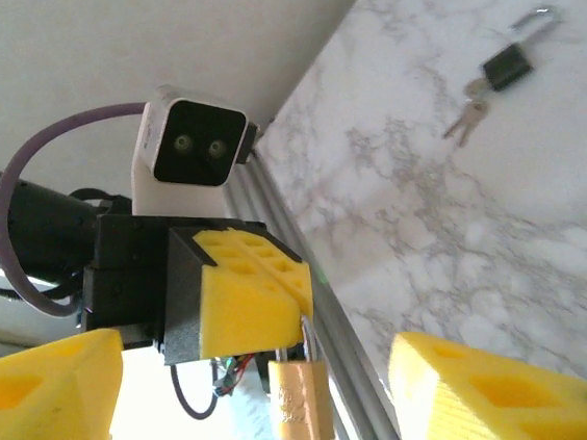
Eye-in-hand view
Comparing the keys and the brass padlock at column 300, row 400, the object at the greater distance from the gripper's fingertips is the keys.
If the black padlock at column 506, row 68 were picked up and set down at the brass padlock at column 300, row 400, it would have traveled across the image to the left.
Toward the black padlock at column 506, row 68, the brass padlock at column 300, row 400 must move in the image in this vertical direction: up.
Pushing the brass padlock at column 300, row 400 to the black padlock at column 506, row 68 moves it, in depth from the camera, farther
